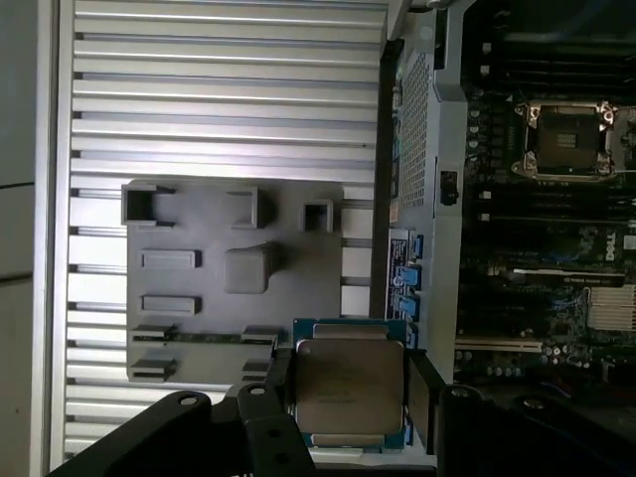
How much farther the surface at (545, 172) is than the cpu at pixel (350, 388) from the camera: 22 centimetres.
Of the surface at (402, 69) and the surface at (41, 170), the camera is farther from the surface at (41, 170).
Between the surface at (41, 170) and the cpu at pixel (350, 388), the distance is 41 centimetres.
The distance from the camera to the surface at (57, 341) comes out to 41 centimetres.
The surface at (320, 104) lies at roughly 40 centimetres from the camera.
